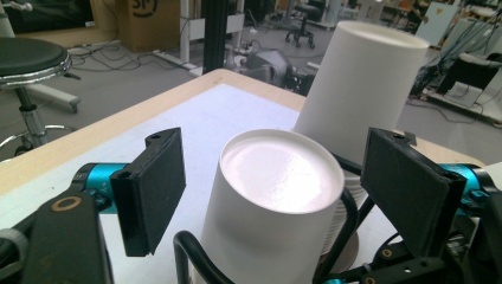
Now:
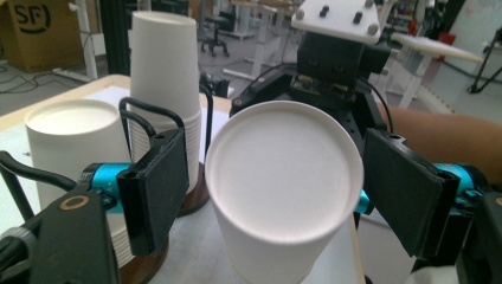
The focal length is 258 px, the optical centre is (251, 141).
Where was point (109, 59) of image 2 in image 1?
[206, 46]
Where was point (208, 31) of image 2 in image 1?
[295, 20]
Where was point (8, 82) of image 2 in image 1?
[119, 60]
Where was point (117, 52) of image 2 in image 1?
[215, 39]
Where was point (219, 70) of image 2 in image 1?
[303, 62]
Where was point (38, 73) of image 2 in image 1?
[141, 54]
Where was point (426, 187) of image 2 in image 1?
on the gripper
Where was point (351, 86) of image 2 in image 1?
out of view
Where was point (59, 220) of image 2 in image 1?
on the gripper
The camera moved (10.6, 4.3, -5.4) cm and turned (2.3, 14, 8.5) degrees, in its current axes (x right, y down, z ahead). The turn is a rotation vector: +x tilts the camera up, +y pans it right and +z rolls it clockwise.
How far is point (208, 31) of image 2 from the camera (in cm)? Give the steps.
In image 1: (295, 20)
Lens distortion: small
Without the rotation = (295, 20) rotated by (-2.3, -14, -8.5) degrees = (214, 32)
Disparity in x = 214 - 208 = 6 px, too small to triangulate
Estimated depth ≈ 368.1 cm
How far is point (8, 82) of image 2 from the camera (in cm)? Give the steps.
In image 1: (119, 60)
Lens distortion: small
Without the rotation = (119, 60) rotated by (-2.3, -14, -8.5) degrees = (16, 86)
Disparity in x = 16 - 8 = 8 px, too small to triangulate
Estimated depth ≈ 184.4 cm
